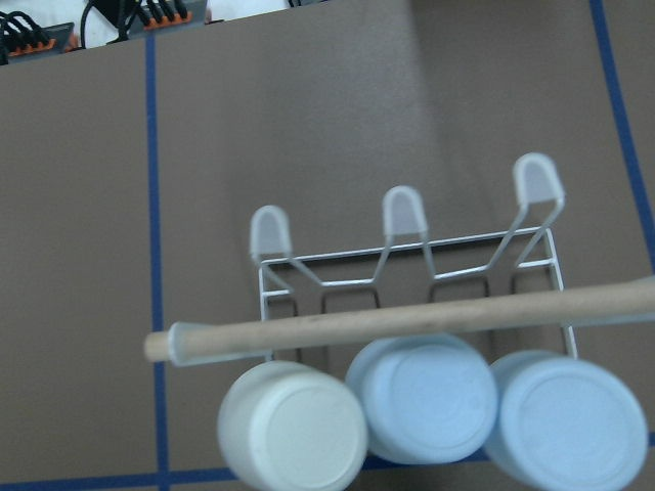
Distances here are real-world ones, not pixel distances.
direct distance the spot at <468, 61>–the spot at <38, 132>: 0.40 metres
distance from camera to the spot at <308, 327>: 0.21 metres
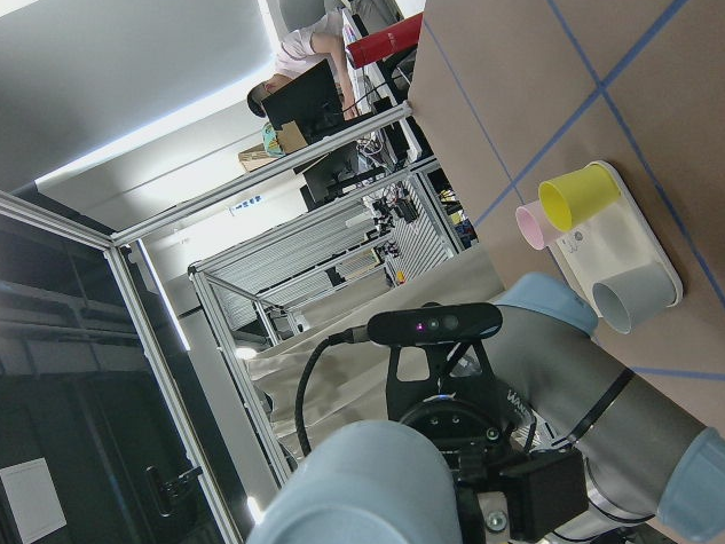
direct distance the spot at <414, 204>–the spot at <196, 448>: 1.31 metres
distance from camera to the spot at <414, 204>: 2.23 metres
